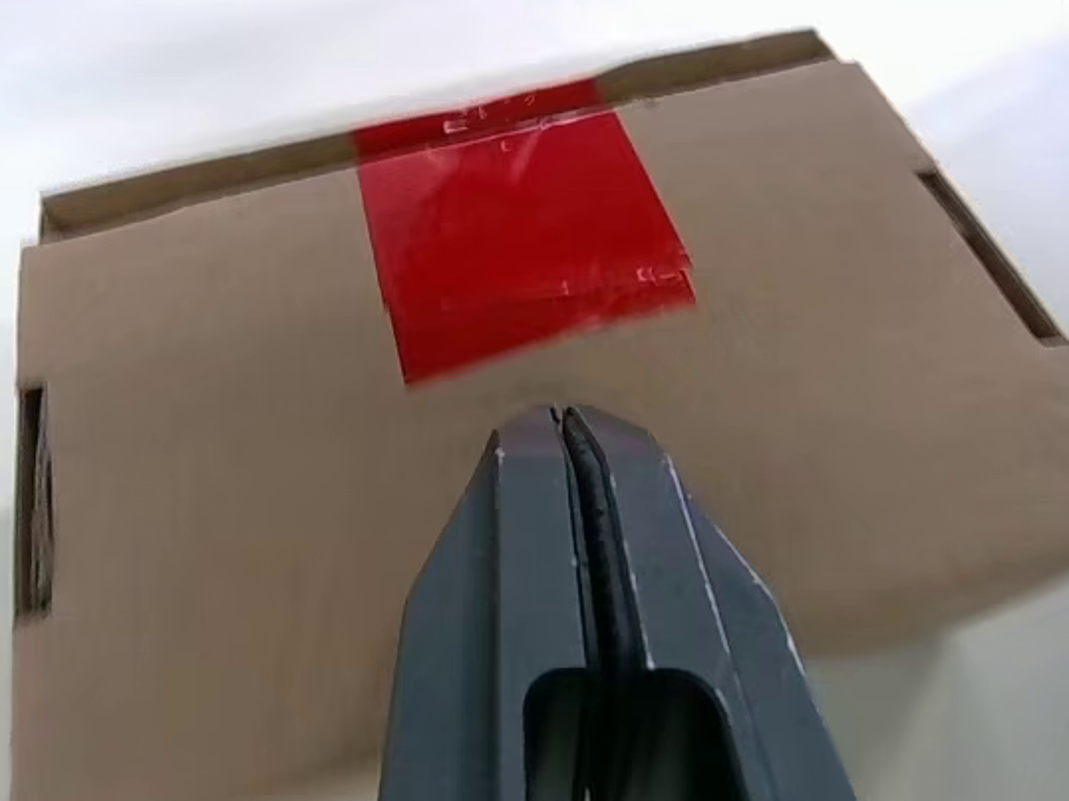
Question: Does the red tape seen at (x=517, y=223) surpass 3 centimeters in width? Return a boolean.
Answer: True

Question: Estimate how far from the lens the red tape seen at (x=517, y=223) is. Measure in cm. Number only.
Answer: 12.2

